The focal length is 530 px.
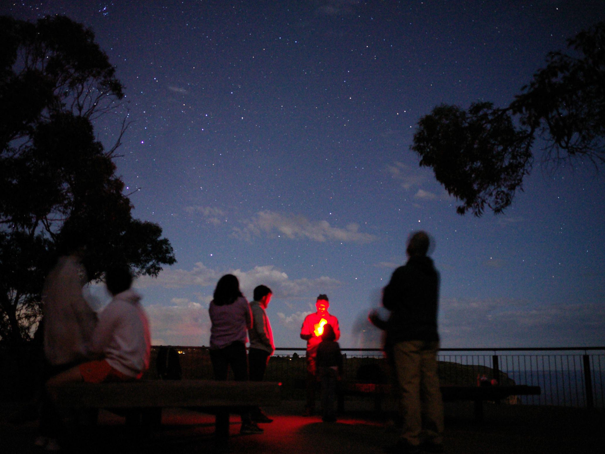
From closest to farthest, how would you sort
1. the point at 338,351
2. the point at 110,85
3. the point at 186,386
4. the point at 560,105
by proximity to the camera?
the point at 186,386 < the point at 338,351 < the point at 560,105 < the point at 110,85

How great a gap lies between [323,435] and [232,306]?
1.76 meters

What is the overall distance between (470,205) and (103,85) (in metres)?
12.7

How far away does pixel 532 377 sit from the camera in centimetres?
1142

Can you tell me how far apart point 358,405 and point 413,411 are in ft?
23.7

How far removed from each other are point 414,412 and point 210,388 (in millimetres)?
1649

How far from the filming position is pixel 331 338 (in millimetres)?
7480

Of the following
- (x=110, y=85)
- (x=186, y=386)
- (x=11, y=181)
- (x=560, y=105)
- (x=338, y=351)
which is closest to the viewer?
(x=186, y=386)

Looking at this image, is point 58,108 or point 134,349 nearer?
point 134,349

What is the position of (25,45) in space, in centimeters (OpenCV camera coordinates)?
(-833, -546, 1588)

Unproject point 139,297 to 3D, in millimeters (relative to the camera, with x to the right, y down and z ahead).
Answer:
(-1293, 557, 4180)

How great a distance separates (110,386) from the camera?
11.6ft

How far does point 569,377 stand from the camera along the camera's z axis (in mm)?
11031

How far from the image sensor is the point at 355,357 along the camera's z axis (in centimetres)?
1281

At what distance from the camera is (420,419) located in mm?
4266

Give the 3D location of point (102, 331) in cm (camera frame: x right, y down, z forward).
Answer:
(-149, 78, 392)

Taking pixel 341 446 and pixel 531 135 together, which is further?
pixel 531 135

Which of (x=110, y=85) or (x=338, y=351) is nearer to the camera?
(x=338, y=351)

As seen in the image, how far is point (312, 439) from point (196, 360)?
7883 mm

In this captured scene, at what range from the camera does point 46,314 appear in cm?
421

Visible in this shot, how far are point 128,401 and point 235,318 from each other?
1.98 metres

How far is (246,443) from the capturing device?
16.3 ft

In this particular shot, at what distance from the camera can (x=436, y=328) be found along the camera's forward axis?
4484 mm
